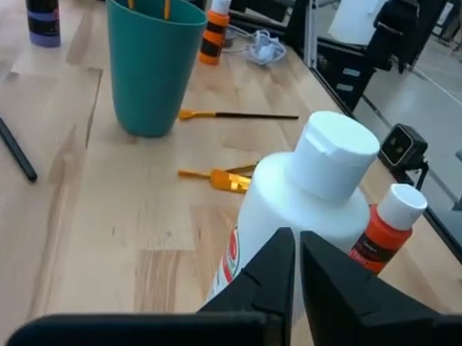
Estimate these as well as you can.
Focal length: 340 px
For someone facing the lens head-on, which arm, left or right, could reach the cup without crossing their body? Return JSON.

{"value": "right"}

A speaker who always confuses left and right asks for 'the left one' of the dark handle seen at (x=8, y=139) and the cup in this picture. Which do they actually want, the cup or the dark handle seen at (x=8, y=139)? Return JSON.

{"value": "the cup"}

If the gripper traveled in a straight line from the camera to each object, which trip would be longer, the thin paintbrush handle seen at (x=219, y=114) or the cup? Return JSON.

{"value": "the thin paintbrush handle"}

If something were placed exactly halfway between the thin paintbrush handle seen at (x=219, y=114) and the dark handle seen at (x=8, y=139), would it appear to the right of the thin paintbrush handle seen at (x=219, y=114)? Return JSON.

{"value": "no"}

